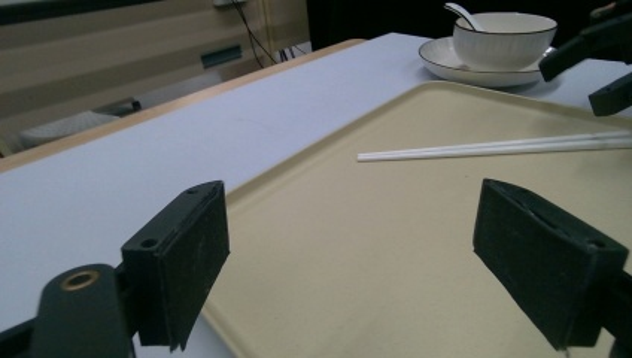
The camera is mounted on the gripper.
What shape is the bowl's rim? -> The bowl's rim is round.
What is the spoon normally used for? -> It is normally used for eating or stirring food such as soup.
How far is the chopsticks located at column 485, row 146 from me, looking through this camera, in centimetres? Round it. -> It's 30 centimeters away.
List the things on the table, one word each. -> Tray, chopsticks, bowl, saucer, spoon
